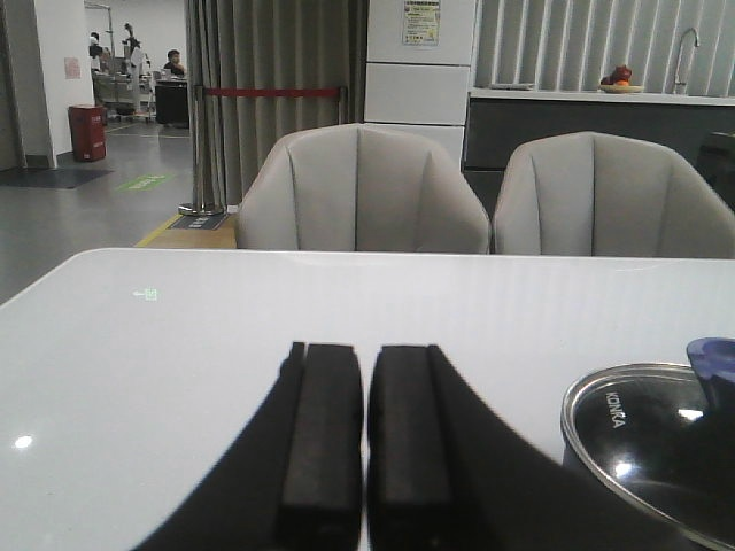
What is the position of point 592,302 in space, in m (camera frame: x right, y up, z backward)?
(0.282, -0.066, -0.715)

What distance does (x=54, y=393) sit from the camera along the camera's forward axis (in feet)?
1.575

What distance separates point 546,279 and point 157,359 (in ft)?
1.701

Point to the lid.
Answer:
[655, 442]

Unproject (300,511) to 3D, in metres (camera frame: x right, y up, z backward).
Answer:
(-0.008, -0.033, -0.071)

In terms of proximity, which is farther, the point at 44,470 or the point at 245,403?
the point at 245,403

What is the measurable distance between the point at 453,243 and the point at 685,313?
17.97 inches

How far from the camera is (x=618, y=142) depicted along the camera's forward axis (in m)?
1.193

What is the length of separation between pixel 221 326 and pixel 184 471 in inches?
9.07

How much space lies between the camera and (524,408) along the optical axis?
484 millimetres

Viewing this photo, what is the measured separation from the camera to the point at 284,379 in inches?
3.99

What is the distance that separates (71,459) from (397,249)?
801 mm

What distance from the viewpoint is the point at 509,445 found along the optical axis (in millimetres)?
82

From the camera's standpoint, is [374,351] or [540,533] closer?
[540,533]

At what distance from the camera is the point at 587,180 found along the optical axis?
1.184m

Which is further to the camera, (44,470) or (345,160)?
(345,160)

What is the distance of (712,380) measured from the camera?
0.930ft

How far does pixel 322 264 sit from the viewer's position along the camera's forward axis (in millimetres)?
811
